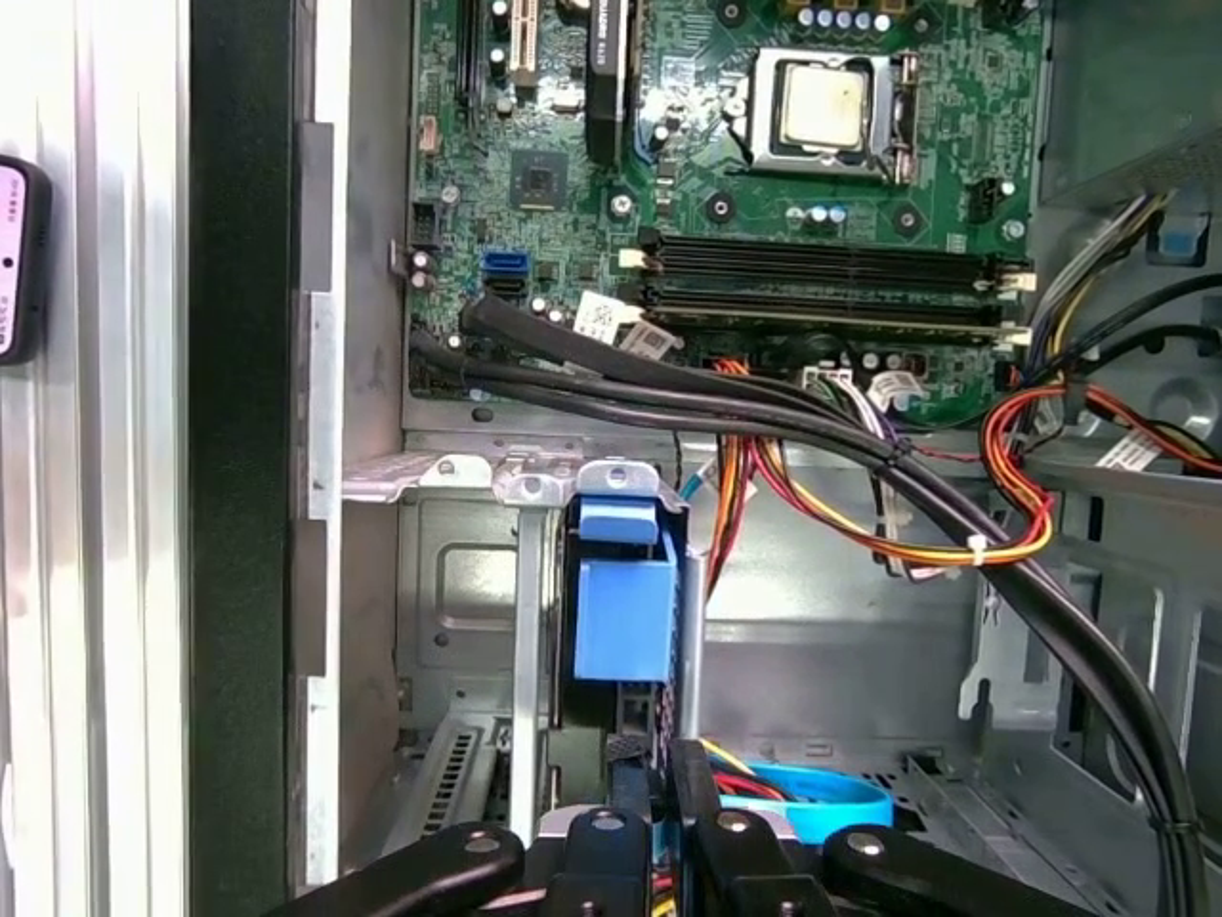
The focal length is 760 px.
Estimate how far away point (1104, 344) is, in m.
0.315
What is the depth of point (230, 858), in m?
0.146
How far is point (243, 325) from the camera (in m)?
0.139
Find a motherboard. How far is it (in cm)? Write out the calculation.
Location: (791, 180)
Opposite edges: (412, 192), (1026, 213)
Apparent span = √((1026 − 412)² + (213 − 192)²) = 614 px
Real span ≈ 24.3 cm
Distance from the camera = focal length × real span ÷ apparent span = 760 × 24.3 ÷ 614 = 30.1 cm
